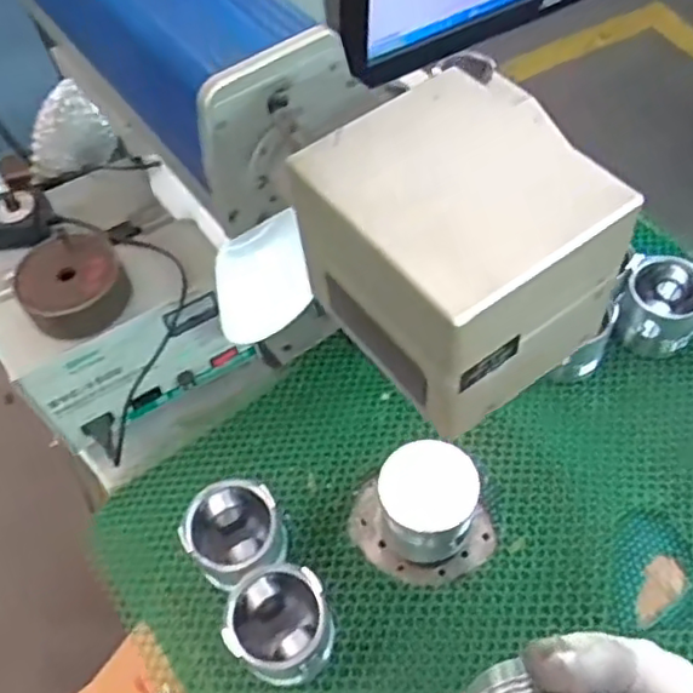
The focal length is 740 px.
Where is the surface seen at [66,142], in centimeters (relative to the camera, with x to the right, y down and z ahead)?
(-28.4, -20.7, 74.6)

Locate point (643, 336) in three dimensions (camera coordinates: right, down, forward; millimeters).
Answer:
(293, -10, 726)

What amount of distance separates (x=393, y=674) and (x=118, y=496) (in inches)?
12.04

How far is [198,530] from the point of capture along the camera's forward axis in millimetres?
619

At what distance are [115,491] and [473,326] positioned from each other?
0.542 metres

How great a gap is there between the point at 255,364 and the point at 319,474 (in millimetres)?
153

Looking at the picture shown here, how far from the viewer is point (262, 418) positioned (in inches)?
28.87

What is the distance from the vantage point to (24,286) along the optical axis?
61.6 cm

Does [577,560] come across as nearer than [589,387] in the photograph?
Yes

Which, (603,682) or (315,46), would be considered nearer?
(603,682)

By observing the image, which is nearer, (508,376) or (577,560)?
(508,376)

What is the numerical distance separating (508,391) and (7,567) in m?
2.166

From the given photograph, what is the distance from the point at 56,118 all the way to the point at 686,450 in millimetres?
687

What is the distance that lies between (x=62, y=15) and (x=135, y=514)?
1.387 ft

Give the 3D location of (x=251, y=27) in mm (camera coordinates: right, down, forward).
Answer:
(-50, -169, 390)

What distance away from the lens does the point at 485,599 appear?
1.994 feet

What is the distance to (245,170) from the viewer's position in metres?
0.407

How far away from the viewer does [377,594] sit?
2.019 feet

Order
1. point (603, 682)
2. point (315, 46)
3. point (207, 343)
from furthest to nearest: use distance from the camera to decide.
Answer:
1. point (207, 343)
2. point (315, 46)
3. point (603, 682)

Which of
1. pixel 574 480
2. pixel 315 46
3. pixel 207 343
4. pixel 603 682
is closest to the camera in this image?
pixel 603 682

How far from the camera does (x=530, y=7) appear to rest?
68.0 centimetres

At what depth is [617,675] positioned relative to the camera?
0.953 ft

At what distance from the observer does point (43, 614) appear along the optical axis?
173.0 centimetres
